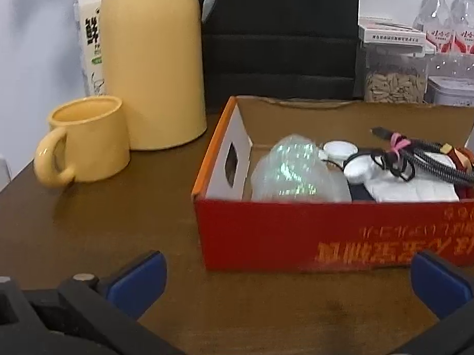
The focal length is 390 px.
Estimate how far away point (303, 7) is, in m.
0.56
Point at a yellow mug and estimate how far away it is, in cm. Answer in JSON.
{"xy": [86, 140], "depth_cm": 38.7}
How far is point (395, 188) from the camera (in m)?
0.32
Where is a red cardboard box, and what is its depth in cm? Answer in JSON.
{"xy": [369, 232], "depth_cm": 27.3}
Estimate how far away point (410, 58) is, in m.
0.57
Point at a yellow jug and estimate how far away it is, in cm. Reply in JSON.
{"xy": [156, 47], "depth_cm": 43.5}
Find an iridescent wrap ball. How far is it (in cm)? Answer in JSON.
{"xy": [292, 171], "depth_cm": 26.5}
